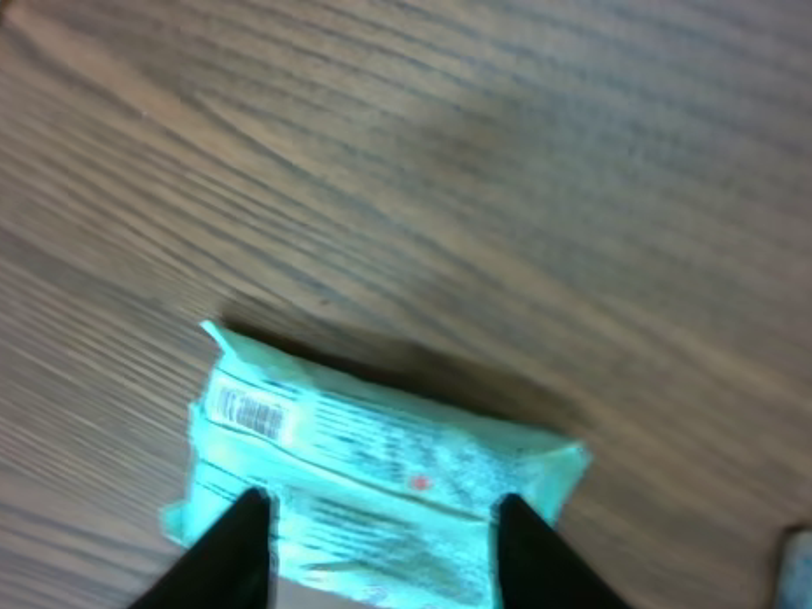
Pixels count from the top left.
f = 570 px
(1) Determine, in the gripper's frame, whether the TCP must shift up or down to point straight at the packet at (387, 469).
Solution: down
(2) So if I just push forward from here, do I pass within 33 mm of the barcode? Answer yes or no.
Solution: No
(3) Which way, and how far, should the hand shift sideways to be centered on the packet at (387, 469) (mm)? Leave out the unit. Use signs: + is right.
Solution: -4
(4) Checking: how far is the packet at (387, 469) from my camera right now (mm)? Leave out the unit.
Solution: 177
